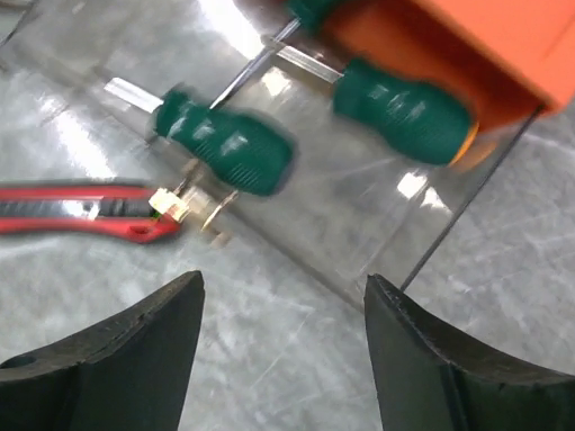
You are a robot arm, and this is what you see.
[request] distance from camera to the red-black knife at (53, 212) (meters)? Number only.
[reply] 0.274
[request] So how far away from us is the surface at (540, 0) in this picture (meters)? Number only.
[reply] 0.140
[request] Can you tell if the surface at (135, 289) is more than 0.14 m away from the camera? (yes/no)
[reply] Yes.
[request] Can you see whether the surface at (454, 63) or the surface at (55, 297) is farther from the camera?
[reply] surface at (55, 297)
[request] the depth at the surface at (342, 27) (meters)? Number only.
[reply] 0.208
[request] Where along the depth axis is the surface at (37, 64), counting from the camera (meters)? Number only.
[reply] 0.285
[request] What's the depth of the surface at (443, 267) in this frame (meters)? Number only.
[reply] 0.292
